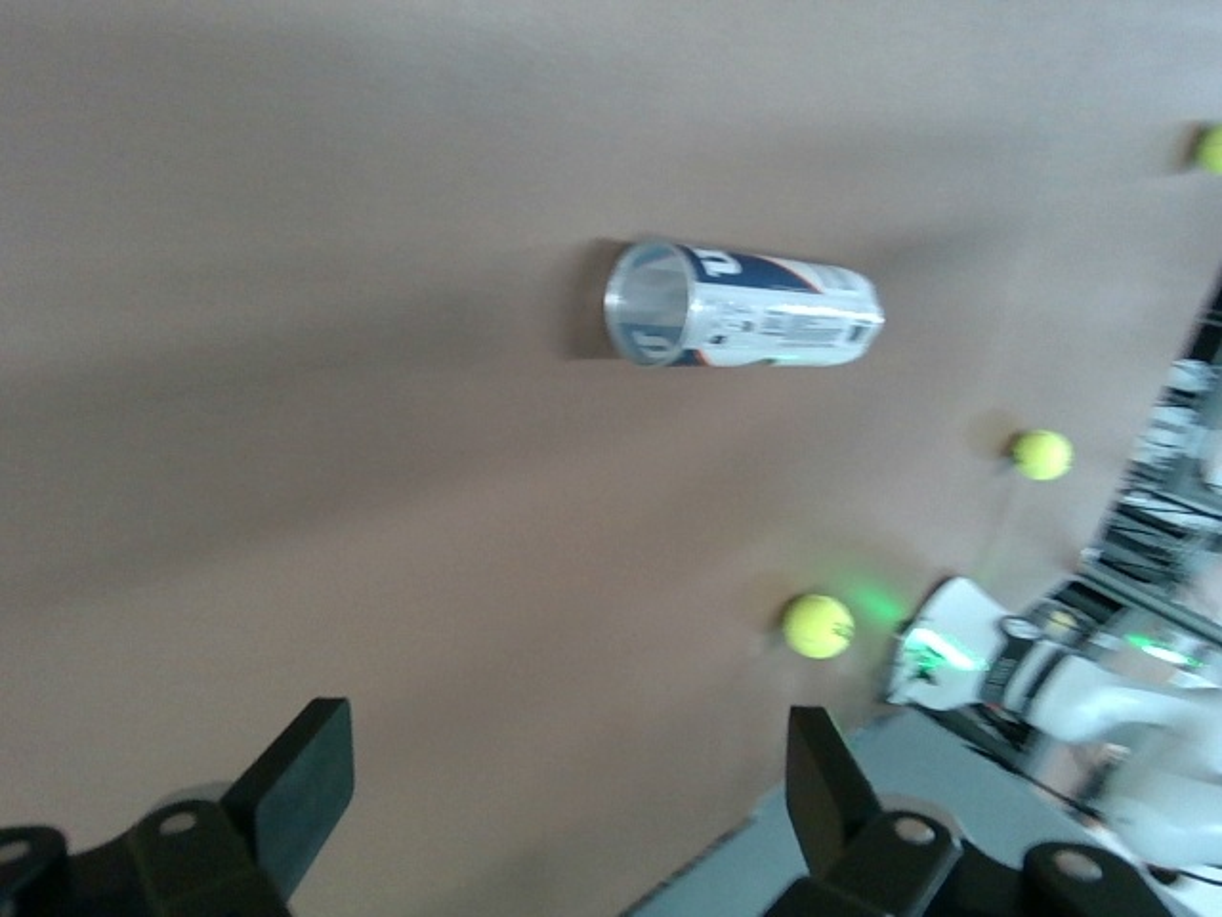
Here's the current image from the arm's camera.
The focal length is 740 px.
1. Let me know whether the tennis can exceeds 100mm in width.
no
2. What is the distance between the camera and the tennis can (mm)? Roughly is fine. Digits only.
451
